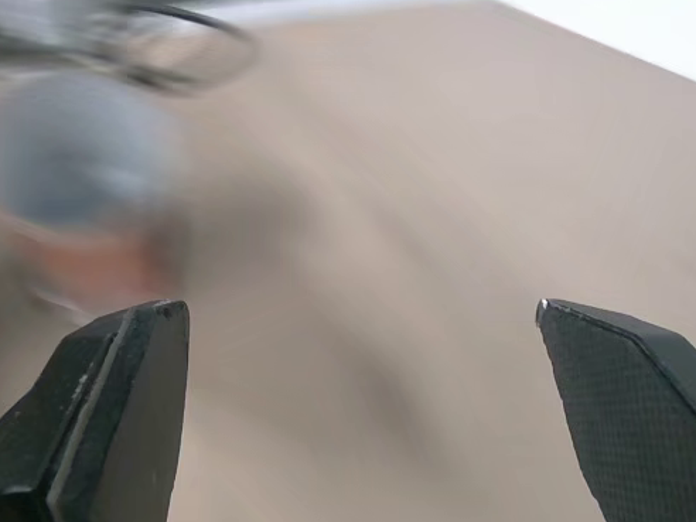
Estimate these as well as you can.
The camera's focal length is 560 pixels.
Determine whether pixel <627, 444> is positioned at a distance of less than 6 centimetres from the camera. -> No
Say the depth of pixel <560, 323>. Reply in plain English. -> Approximately 9.8 centimetres.
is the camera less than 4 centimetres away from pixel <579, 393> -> No
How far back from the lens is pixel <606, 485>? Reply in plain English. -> It's 8.3 centimetres away.
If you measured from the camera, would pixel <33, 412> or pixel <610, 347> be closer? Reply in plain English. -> Pixel <33, 412> is closer to the camera.
